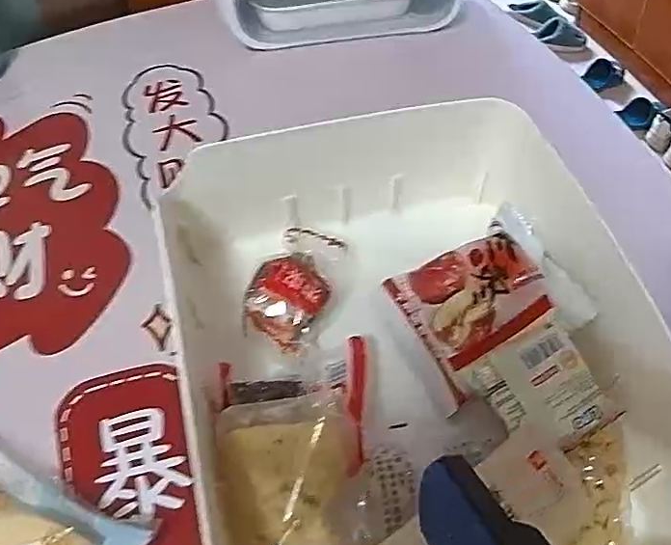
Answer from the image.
Taking 200 millimetres as the threshold, is the spot at pixel (376, 232) beyond it from the camera?
Answer: Yes.
Taking 1000 millimetres as the threshold, is the spot at pixel (357, 82) beyond it from the camera?
Answer: No.
Taking 210 millimetres as the threshold, is the spot at pixel (447, 136) beyond it from the camera?
Answer: Yes.
Taking 600 millimetres as the threshold, is the spot at pixel (407, 227) beyond it from the camera?
Answer: No.
Taking 500 millimetres as the threshold, is the spot at pixel (577, 337) beyond it from the camera?
Answer: No.
Taking 210 millimetres as the threshold, is the spot at pixel (339, 134) beyond it from the camera?
Answer: Yes.
Could you estimate how far the spot at pixel (204, 119) is from the camera (mm)?
Answer: 480 millimetres.
